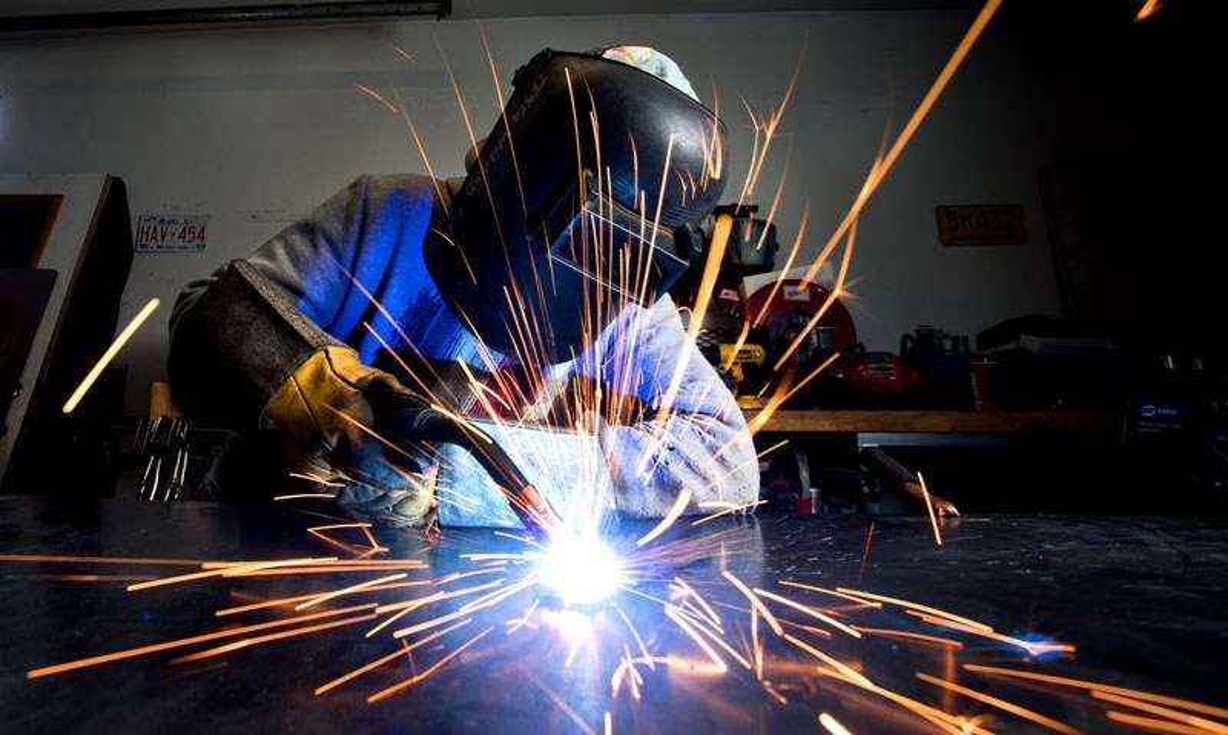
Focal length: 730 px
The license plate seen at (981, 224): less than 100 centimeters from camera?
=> No
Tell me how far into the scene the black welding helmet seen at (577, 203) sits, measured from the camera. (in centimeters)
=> 68.1
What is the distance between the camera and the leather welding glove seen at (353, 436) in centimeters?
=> 71.6
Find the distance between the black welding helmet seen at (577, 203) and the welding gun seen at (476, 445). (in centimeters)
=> 24.2
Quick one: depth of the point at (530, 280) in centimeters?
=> 75.3
